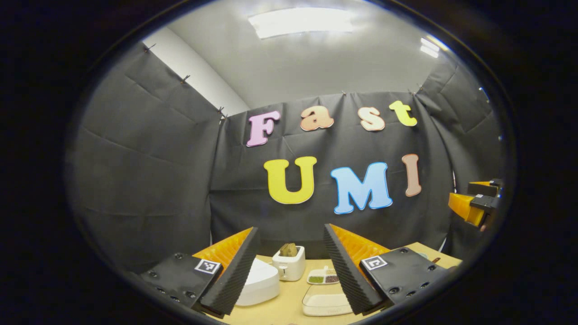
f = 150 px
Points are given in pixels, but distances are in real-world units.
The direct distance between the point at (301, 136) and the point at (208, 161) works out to 849 millimetres.
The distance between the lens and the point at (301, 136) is 1033 millimetres.
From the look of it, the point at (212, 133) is 1239 millimetres from the camera.
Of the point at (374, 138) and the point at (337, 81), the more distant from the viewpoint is the point at (337, 81).
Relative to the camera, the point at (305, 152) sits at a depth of 982 millimetres.
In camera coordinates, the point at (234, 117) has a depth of 1369 millimetres.
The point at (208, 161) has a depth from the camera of 1154 millimetres.
